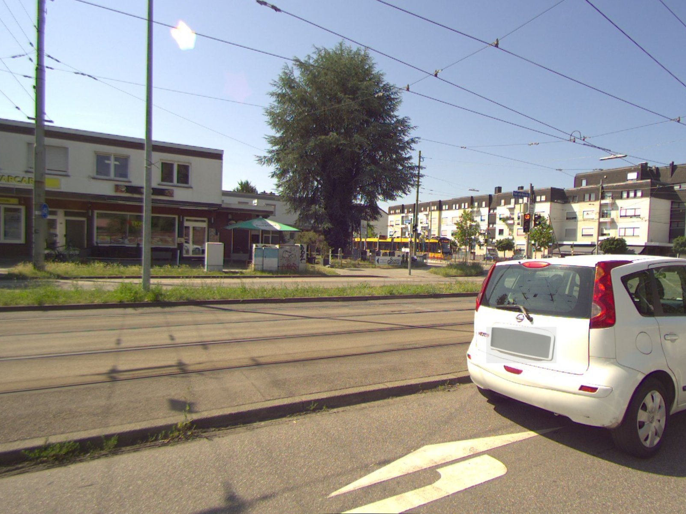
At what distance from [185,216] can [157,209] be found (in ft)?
17.6

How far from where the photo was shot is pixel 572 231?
69287 millimetres

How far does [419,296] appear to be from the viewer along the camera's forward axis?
42.1 ft

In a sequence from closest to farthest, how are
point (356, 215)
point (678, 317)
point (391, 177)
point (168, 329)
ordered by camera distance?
1. point (678, 317)
2. point (168, 329)
3. point (391, 177)
4. point (356, 215)

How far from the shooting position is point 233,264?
24.1m

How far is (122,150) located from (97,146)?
47.4 inches

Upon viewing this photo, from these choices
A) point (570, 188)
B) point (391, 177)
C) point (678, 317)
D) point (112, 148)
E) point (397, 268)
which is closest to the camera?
point (678, 317)

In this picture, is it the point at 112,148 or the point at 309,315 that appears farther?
the point at 112,148

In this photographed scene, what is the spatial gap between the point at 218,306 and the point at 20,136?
2011 cm

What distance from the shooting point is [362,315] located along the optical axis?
902 centimetres

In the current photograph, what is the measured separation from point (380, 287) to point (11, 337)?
906 cm

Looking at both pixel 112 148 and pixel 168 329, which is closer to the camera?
pixel 168 329

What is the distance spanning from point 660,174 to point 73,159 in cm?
7525

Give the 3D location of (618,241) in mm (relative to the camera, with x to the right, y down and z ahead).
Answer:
(39518, -2157, 58076)

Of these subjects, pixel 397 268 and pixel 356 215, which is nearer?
pixel 397 268

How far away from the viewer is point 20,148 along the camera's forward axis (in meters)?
22.8

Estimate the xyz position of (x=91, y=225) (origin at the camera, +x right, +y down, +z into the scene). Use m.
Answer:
(-14.81, -1.79, 25.97)

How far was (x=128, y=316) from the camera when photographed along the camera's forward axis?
8282 millimetres

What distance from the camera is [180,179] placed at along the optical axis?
1187 inches

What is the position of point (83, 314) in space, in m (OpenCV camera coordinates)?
(-4.98, 1.06, 8.47)

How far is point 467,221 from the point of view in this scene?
76.8 m

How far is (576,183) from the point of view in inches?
2819

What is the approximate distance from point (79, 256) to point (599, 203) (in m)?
69.6
